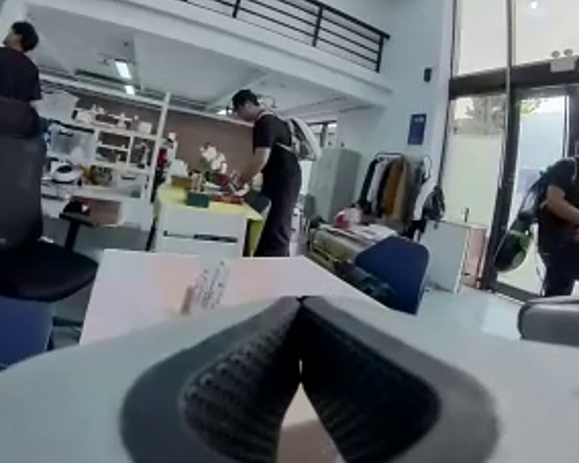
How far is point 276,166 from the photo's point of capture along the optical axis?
2.33 m

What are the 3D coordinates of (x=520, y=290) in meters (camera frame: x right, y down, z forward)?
(2.644, 0.819, 3.142)

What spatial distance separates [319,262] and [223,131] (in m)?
5.07

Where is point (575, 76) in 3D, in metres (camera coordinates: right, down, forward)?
(3.137, -1.477, 2.267)

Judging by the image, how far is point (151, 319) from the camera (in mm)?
613

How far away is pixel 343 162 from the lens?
5037 mm

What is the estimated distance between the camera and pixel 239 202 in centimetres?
234.6

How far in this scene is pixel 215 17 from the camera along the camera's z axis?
308.3 centimetres

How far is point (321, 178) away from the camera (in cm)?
527.0

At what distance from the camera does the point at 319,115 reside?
6053 mm

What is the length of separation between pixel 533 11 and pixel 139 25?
4.95 metres

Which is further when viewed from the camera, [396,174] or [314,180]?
[314,180]

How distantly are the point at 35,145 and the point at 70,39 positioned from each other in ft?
14.03

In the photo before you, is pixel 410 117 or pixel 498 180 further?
pixel 410 117

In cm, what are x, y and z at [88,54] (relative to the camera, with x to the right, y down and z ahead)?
(-381.2, -305.8, 448.3)

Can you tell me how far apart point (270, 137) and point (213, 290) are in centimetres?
189.0

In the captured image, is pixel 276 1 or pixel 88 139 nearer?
pixel 88 139

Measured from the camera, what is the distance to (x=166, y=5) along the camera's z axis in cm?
279.7

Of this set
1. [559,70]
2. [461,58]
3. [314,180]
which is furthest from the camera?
[314,180]

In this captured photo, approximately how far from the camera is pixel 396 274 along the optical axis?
1.42 meters

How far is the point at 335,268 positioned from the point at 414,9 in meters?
4.78

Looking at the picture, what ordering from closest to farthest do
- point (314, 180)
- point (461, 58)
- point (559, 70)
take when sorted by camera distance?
point (559, 70)
point (461, 58)
point (314, 180)

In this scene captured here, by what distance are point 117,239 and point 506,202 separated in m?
4.59
